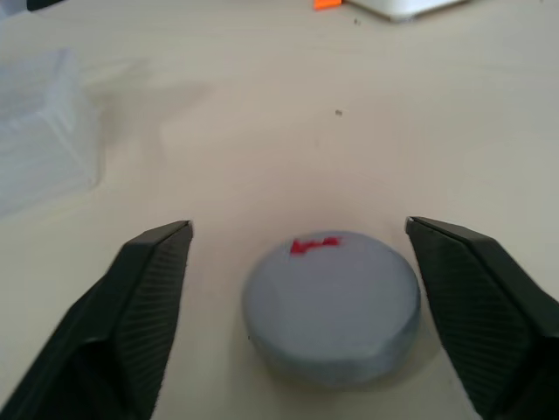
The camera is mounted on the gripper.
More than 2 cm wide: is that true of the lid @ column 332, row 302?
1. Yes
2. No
1. Yes
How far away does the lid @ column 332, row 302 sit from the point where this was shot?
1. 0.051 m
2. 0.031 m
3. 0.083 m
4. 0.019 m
3. 0.083 m
